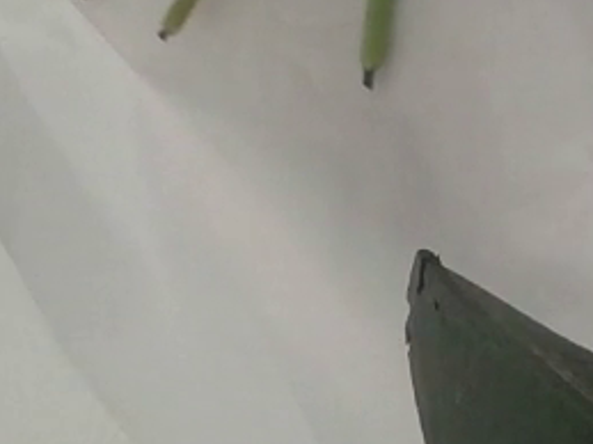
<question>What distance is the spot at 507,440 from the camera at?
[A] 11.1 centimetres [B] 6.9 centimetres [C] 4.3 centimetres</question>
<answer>A</answer>
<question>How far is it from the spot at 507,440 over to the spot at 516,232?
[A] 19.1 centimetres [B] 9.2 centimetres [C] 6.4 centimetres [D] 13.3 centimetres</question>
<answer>B</answer>
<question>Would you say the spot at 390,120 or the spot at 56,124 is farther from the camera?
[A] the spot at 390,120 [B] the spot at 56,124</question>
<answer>B</answer>
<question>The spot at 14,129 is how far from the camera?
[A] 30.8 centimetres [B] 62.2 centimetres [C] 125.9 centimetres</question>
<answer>A</answer>
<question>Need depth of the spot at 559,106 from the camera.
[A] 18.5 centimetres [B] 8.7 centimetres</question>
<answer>A</answer>
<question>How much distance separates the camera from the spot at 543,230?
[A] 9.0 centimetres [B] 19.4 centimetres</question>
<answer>B</answer>
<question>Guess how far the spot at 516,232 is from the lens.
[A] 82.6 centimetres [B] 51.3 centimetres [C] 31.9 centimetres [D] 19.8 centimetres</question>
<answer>D</answer>
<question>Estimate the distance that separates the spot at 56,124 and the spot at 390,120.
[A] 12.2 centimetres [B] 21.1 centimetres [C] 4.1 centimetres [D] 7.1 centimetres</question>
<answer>A</answer>
